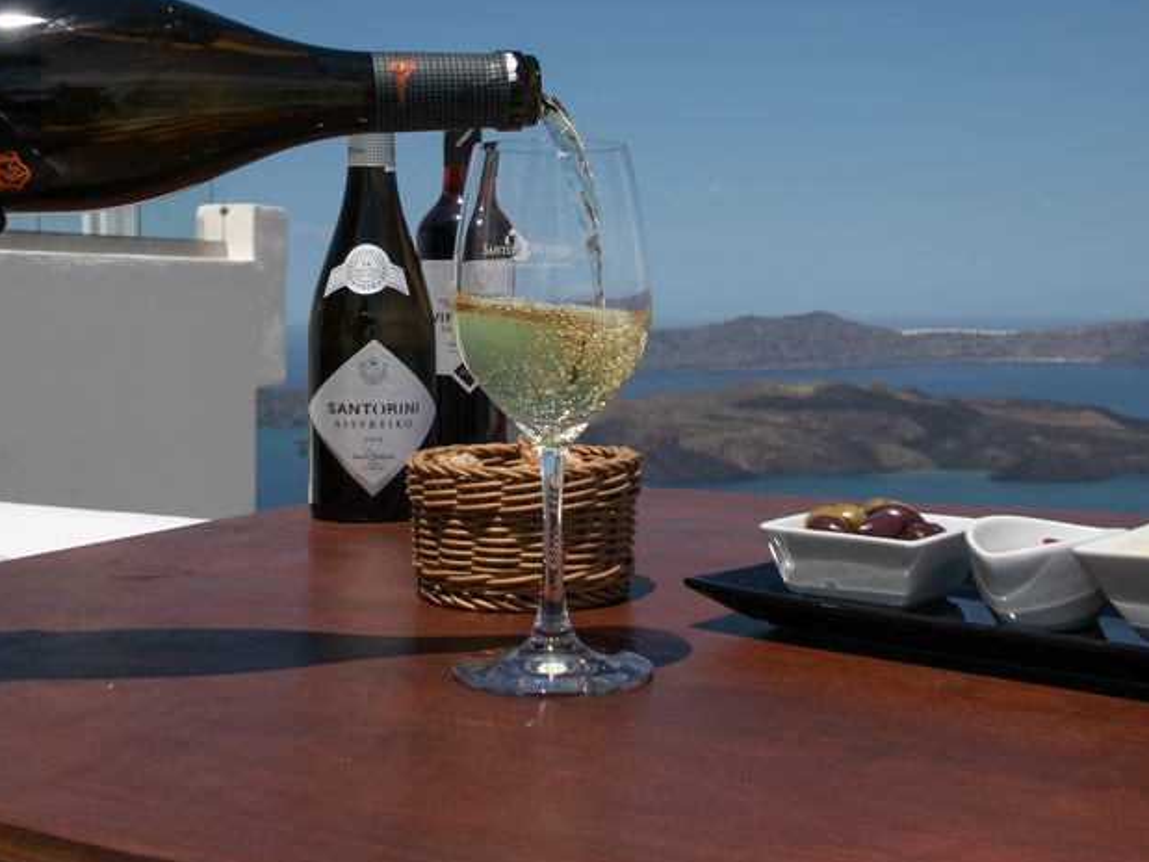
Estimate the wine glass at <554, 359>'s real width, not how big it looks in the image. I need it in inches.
That'd be about 2.7 inches.
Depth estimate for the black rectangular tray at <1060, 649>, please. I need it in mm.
Maybe 688 millimetres.
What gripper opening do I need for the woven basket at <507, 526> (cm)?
That'd be about 10.2 centimetres.
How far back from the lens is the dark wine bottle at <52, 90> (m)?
Roughly 0.744 metres from the viewpoint.
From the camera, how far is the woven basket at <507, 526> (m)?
0.821 metres, roughly.
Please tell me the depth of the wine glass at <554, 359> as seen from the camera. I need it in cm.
The wine glass at <554, 359> sits about 71.9 centimetres away.
